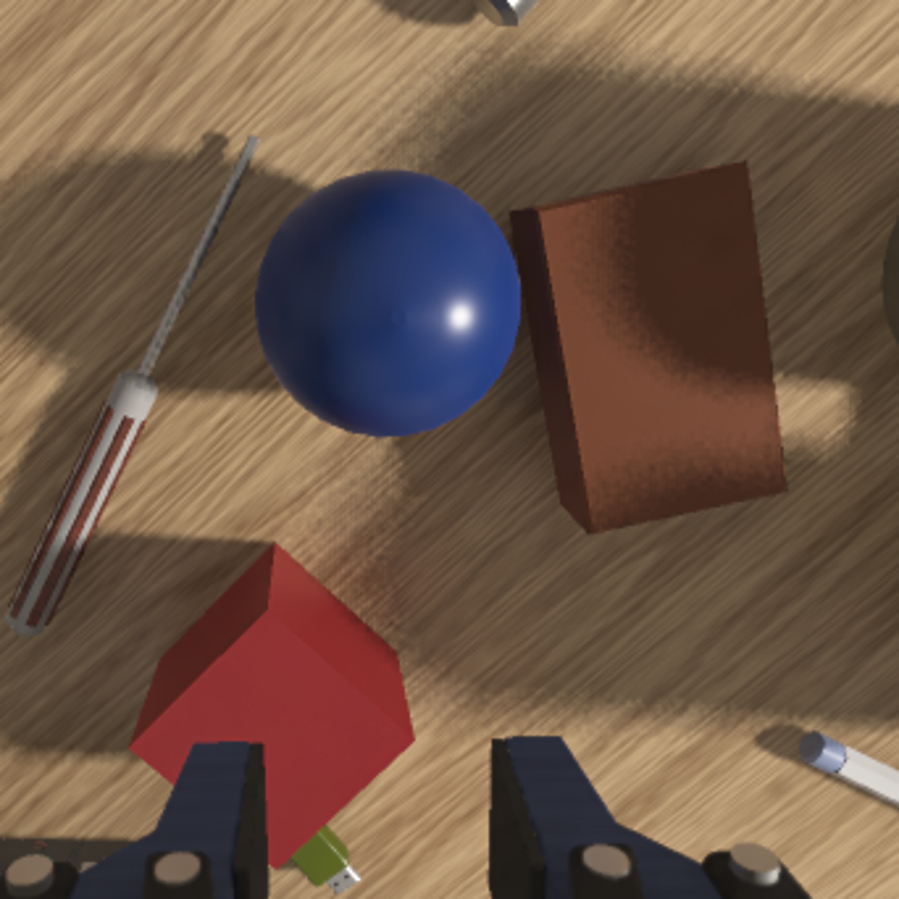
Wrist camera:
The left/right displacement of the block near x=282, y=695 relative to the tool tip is 1.7 cm to the left.
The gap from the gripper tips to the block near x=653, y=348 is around 12.4 cm.
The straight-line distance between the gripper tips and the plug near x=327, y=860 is 14.3 cm.
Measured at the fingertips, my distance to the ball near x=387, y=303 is 8.9 cm.
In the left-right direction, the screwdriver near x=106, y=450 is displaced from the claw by 6.0 cm to the left.
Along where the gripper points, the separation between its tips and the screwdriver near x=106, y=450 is 10.7 cm.
